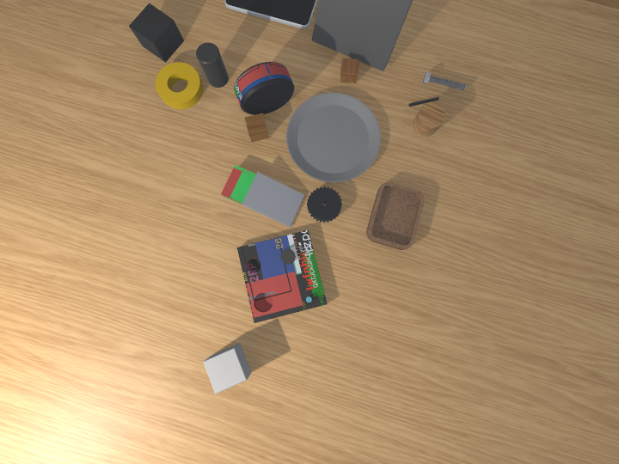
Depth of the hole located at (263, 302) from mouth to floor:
0.5 inches
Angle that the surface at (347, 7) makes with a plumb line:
23°
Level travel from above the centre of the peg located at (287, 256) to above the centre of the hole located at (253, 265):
2.0 inches
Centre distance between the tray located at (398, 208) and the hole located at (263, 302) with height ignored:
9.2 inches
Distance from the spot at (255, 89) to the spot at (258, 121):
2.2 inches
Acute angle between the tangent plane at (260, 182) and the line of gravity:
76°
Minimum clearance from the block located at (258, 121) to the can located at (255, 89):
0.2 inches
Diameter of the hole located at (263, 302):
1.1 inches
